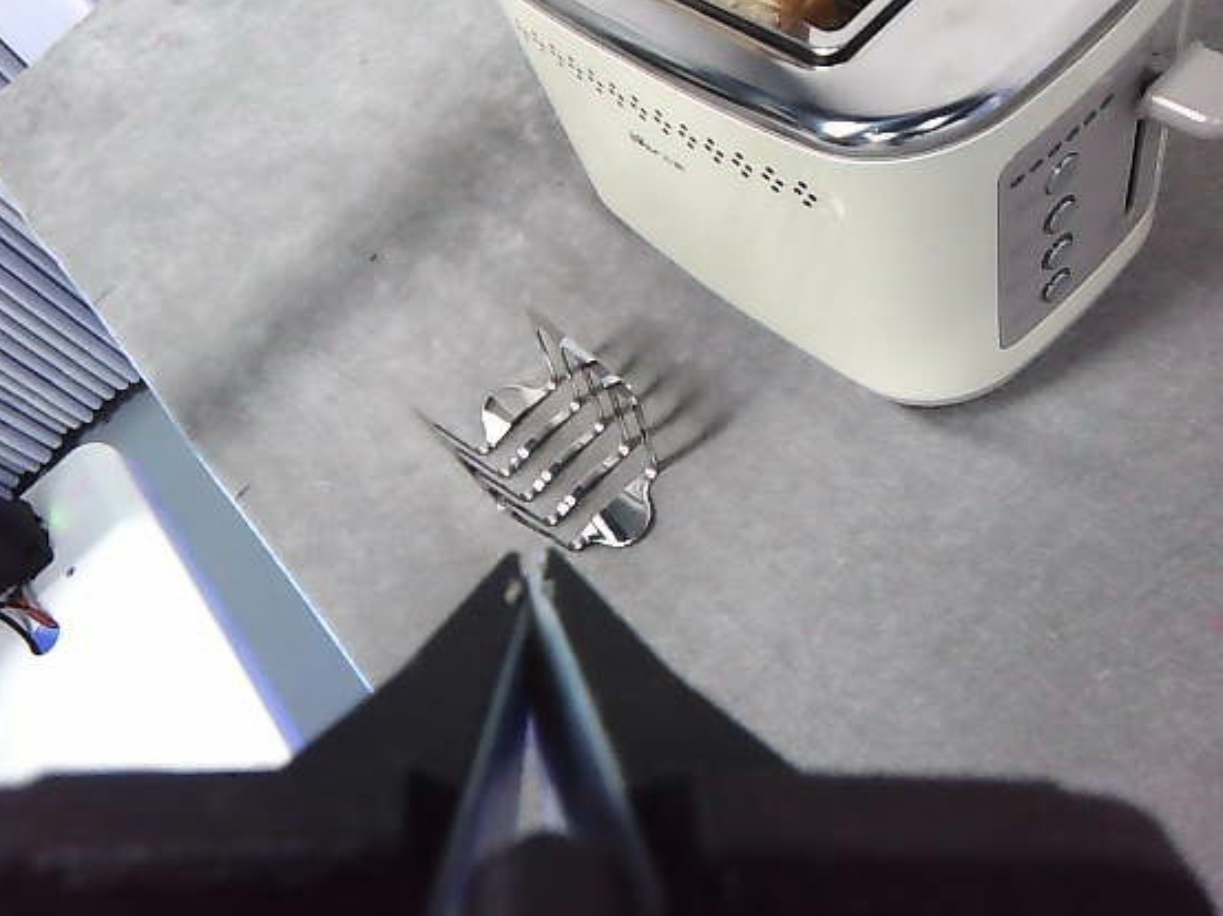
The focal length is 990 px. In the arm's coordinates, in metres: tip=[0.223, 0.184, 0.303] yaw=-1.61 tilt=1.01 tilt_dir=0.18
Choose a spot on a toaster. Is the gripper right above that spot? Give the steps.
Toaster: at (870, 122)
Where the gripper would land: below the image
Offset right in the image ≈ 0.066 m
Offset up in the image ≈ 0.179 m
Image right, in the arm's axes = (cos(yaw), sin(yaw)) = (cos(-1.61), sin(-1.61)) = (-0.039, -0.999)
Image up, in the arm's axes = (-sin(yaw), cos(yaw)) = (0.999, -0.039)
Move = offset right × image right + offset up × image up = 0.066 × (-0.039, -0.999) + 0.179 × (0.999, -0.039) = (0.176, -0.073) m
Goal = tip + move = (0.223, 0.184) + (0.176, -0.073) = (0.399, 0.111) m
Length of the move = √(0.176² + (-0.073)²) = 0.191 m
Lined up (within 0.02 m)? 0.191 ≥ 0.02, so no
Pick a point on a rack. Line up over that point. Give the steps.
Rack: at (565, 441)
Where the gripper would land: below the image
Offset right in the image ≈ -0.078 m
Offset up in the image ≈ 0.207 m
Image right, in the arm's axes = (cos(yaw), sin(yaw)) = (cos(-1.61), sin(-1.61)) = (-0.039, -0.999)
Image up, in the arm's axes = (-sin(yaw), cos(yaw)) = (0.999, -0.039)
Move = offset right × image right + offset up × image up = -0.078 × (-0.039, -0.999) + 0.207 × (0.999, -0.039) = (0.210, 0.070) m
Goal = tip + move = (0.223, 0.184) + (0.210, 0.070) = (0.433, 0.254) m
Length of the move = √(0.210² + 0.070²) = 0.221 m
Lined up before the move (within 0.02 m)? 0.221 ≥ 0.02, so no
